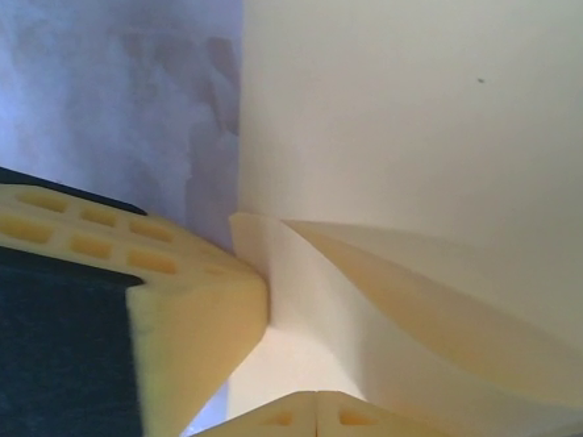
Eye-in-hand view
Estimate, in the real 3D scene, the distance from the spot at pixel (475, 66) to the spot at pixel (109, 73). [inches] 4 inches
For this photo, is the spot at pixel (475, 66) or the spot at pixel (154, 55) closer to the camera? The spot at pixel (475, 66)
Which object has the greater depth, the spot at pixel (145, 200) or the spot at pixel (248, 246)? The spot at pixel (145, 200)
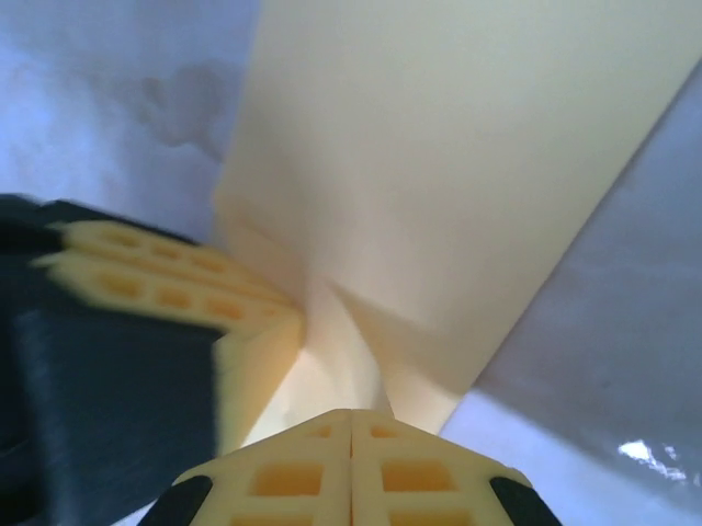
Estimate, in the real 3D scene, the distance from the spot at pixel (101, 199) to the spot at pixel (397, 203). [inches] 5 inches
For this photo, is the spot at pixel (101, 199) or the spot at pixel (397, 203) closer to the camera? The spot at pixel (397, 203)
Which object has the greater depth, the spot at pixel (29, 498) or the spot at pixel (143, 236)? The spot at pixel (143, 236)
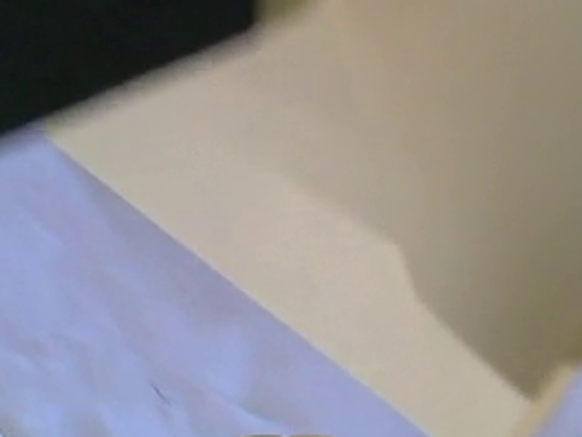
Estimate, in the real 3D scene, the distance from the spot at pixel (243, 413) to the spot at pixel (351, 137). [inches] 2 inches
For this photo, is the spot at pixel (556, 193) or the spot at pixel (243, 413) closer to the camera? The spot at pixel (556, 193)
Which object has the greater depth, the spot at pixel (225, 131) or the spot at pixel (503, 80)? The spot at pixel (225, 131)
